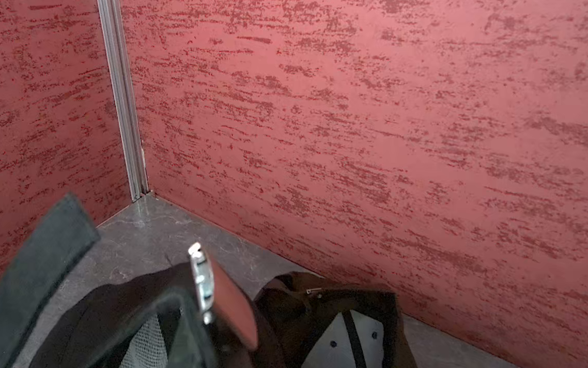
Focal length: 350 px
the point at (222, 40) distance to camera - 56 cm
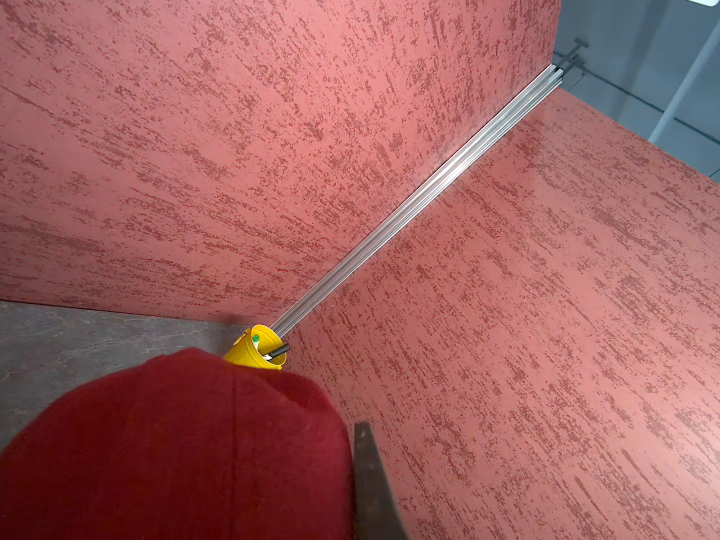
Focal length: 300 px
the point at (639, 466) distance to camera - 51 cm
